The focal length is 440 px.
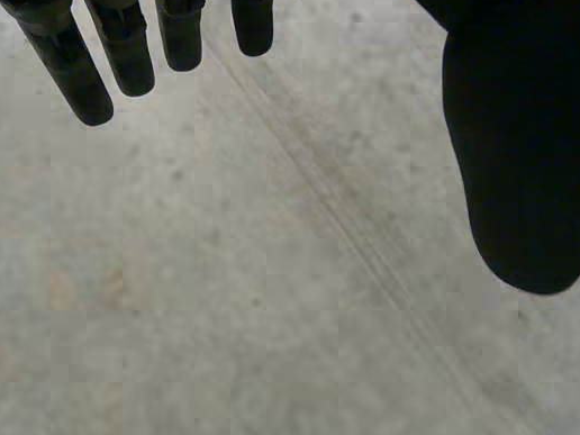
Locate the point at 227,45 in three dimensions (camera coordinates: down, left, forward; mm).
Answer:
(-224, 81, 572)

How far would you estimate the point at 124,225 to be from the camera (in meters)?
0.472

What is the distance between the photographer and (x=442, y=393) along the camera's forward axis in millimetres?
448

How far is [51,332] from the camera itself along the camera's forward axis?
1.393ft

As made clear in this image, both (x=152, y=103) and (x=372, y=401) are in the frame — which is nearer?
(x=372, y=401)

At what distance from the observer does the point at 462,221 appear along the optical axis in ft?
1.706

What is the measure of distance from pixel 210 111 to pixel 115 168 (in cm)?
13.2

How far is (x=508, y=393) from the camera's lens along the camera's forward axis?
45.6 centimetres

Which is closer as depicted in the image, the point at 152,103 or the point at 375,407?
the point at 375,407

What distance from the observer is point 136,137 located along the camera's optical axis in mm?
510

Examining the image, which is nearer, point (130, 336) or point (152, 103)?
point (130, 336)

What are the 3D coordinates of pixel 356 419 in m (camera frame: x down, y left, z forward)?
(0.198, -0.065, 0.430)

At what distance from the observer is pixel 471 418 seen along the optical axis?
1.453 feet

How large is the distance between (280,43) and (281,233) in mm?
263

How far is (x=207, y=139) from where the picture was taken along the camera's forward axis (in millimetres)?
519

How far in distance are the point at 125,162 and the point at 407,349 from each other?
0.371m

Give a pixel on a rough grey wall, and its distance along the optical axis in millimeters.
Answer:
(245, 289), 462 millimeters

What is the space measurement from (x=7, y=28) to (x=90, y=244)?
31.8 centimetres
